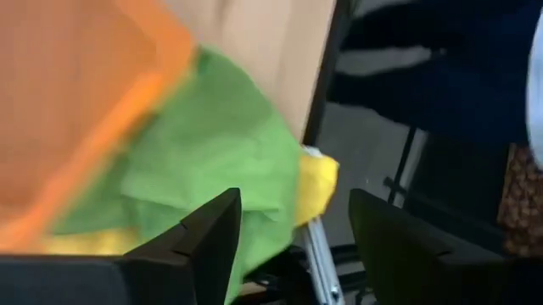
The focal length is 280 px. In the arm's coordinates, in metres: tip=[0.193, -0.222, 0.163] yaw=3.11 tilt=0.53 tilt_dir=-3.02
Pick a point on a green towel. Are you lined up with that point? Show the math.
Green towel: pixel (215, 144)
Spot straight below the gripper: (202, 139)
Gap right in the picture ~ 0.010 m
Gap up in the picture ~ -0.005 m
Picture right, in the arm's axes = (cos(yaw), sin(yaw)) = (cos(3.11), sin(3.11)) = (-1.000, 0.032)
Picture up, in the arm's axes = (-sin(yaw), cos(yaw)) = (-0.032, -1.000)
Move = gap right * picture right + gap up * picture up = 0.010 * (-1.000, 0.032) + (-0.005) * (-0.032, -1.000) = (-0.010, 0.005) m
Target = tip + move = (0.193, -0.222) + (-0.010, 0.005) = (0.183, -0.217) m
Distance to move = sqrt((-0.010)**2 + 0.005**2) = 0.011 m
Lined up (within 0.02 m)? 0.011 < 0.02, so yes
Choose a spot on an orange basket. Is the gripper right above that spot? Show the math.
Orange basket: pixel (97, 53)
Spot straight below the gripper: (202, 139)
Gap right in the picture ~ -0.066 m
Gap up in the picture ~ 0.067 m
Picture right, in the arm's axes = (cos(yaw), sin(yaw)) = (cos(3.11), sin(3.11)) = (-1.000, 0.032)
Picture up, in the arm's axes = (-sin(yaw), cos(yaw)) = (-0.032, -1.000)
Move = gap right * picture right + gap up * picture up = -0.066 * (-1.000, 0.032) + 0.067 * (-0.032, -1.000) = (0.064, -0.069) m
Target = tip + move = (0.193, -0.222) + (0.064, -0.069) = (0.257, -0.291) m
Distance to move = sqrt(0.064**2 + (-0.069)**2) = 0.094 m
Lined up (within 0.02 m)? 0.094 >= 0.02, so no
